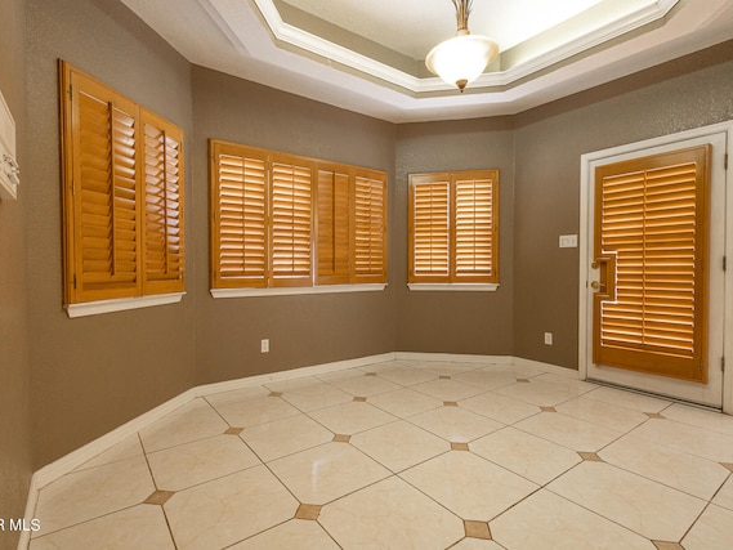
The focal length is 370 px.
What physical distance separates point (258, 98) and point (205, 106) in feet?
1.68

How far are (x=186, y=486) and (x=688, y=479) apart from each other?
8.81 ft

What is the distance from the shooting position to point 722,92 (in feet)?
9.38

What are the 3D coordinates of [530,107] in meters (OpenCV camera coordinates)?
(1.80, -1.84, 4.05)

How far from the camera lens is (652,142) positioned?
319 centimetres

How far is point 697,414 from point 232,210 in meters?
4.18

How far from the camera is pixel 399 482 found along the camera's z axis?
1959 mm

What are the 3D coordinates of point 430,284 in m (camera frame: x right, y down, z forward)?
(0.77, 0.11, 4.40)

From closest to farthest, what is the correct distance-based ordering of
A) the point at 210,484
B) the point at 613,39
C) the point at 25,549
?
the point at 25,549 < the point at 210,484 < the point at 613,39

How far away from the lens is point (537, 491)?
189cm

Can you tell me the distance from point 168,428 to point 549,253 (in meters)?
3.89

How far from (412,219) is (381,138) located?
1.03 m

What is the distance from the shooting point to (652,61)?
3119 millimetres

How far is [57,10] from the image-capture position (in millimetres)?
2003

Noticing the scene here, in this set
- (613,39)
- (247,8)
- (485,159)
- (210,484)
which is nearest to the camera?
(210,484)

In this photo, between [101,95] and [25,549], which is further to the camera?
[101,95]

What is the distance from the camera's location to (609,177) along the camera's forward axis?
136 inches

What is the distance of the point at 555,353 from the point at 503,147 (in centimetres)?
238

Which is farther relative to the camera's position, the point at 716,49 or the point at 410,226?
the point at 410,226

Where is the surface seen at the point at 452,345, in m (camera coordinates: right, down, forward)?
(1.03, 0.85, 4.39)

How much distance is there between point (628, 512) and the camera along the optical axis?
5.69ft

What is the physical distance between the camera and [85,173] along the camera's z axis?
2.16m
